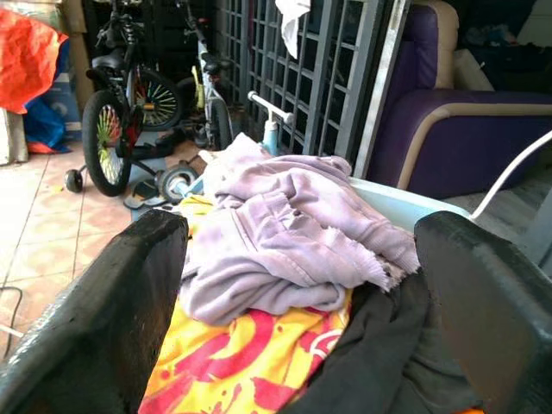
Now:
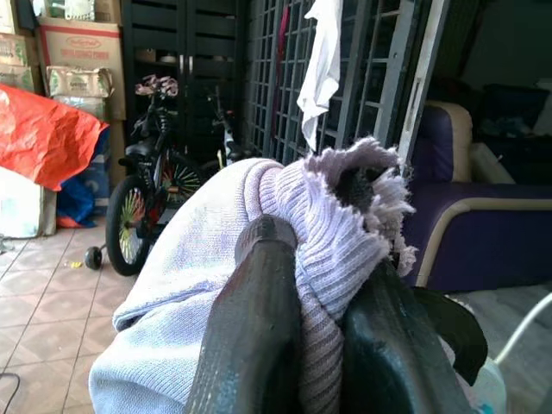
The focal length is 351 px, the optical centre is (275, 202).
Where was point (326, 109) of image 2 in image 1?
[307, 9]
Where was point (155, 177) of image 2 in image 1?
[128, 94]
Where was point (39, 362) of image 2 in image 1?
[37, 276]
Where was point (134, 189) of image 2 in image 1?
[107, 106]
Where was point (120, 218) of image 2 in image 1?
[96, 137]
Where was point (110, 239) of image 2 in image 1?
[90, 158]
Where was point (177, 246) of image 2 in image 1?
moved
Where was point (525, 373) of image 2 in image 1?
hidden
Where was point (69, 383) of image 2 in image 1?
hidden
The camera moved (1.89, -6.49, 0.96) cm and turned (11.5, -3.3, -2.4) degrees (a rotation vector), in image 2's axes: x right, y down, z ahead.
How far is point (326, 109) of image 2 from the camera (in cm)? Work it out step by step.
In image 1: (307, 9)
Lens distortion: small
Corrected for the turn = (307, 9) rotated by (-11.5, 3.3, 2.4) degrees = (330, 93)
Shift in y = 93 − 109 = -16 px
Pixels from centre = 93 − 202 = -109 px
Depth = (focal length × move down − pixels from centre × move ahead) ÷ shift = (351 × (-6.49) − (-109) × 0.96) ÷ (-16) = (-2277.99 − (-104.64)) ÷ (-16) = -2173.35 ÷ (-16) = 135.8 cm
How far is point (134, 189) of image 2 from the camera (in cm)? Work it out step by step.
In image 1: (107, 106)
Lens distortion: small
Corrected for the turn = (107, 106) rotated by (-11.5, 3.3, 2.4) degrees = (139, 174)
Shift in y = 174 − 189 = -15 px
Pixels from centre = 174 − 202 = -28 px
Depth = (focal length × move down − pixels from centre × move ahead) ÷ shift = (351 × (-6.49) − (-28) × 0.96) ÷ (-15) = (-2277.99 − (-26.88)) ÷ (-15) = -2251.11 ÷ (-15) = 150.1 cm
